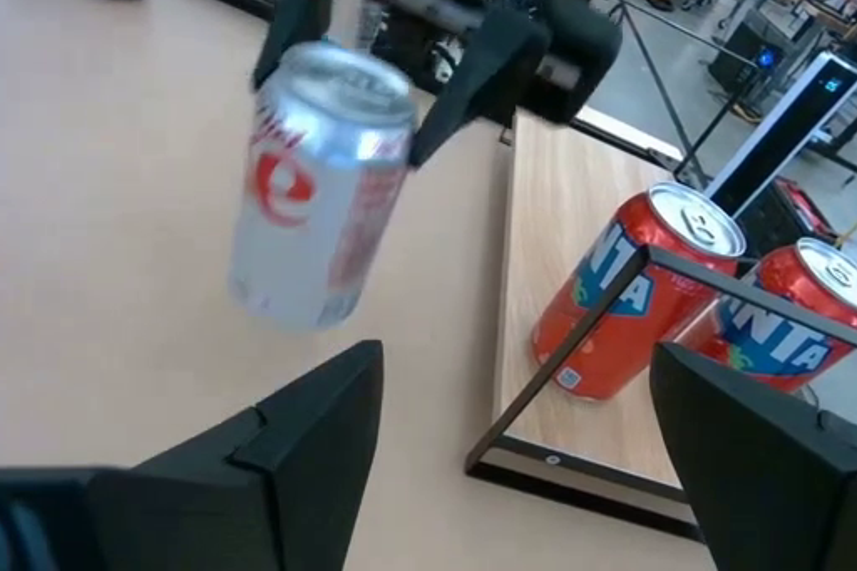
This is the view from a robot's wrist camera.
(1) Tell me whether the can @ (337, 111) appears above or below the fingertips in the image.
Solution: In the image, the can @ (337, 111) is above the fingertips.
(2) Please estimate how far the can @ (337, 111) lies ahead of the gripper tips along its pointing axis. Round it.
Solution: Approx. 5 inches.
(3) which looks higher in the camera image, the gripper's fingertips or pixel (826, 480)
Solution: The gripper's fingertips are higher in the camera image.
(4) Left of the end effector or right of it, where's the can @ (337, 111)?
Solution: Easy: left.
